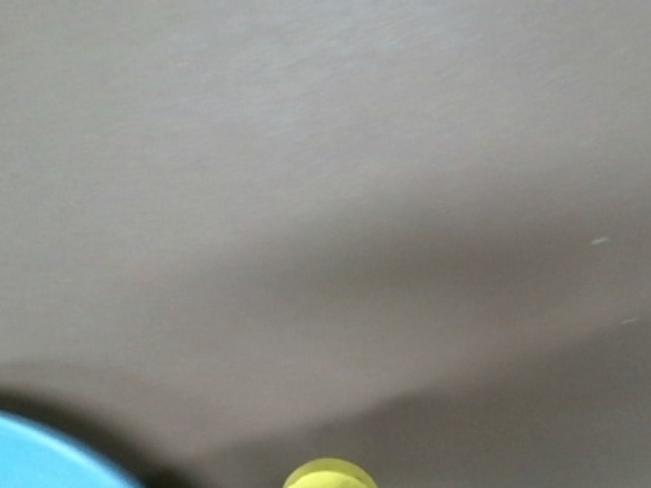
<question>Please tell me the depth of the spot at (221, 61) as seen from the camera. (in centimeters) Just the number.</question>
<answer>21.4</answer>
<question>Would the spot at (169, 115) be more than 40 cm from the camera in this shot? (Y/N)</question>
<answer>N</answer>
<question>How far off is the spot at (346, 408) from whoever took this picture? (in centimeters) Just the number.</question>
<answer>22.6</answer>
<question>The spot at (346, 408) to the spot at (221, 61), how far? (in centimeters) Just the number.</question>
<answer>12.0</answer>
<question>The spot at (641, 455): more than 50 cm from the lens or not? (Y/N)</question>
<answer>N</answer>
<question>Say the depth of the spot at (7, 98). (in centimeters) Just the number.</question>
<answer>22.3</answer>
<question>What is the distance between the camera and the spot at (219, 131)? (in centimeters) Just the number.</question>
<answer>21.7</answer>
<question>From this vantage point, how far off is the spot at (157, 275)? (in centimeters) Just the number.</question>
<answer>22.6</answer>
